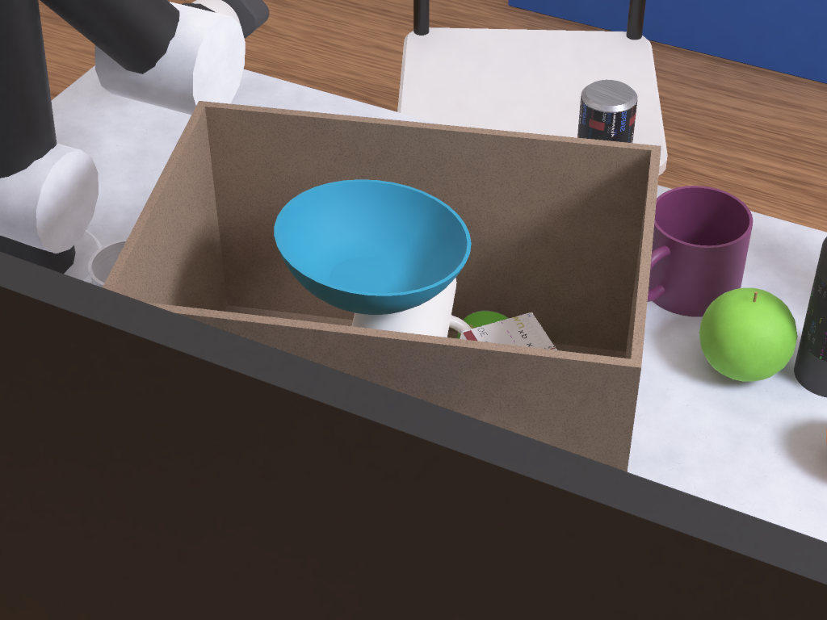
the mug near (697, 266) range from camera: 1.32 metres.
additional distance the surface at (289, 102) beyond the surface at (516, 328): 0.42 metres.
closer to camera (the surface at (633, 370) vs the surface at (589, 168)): The surface at (633, 370).
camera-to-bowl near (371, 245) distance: 1.20 metres.
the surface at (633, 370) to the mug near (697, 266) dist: 0.35 metres.
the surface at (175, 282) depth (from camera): 1.20 metres.
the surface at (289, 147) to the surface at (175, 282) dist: 0.15 metres.
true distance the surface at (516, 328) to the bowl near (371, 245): 0.13 metres.
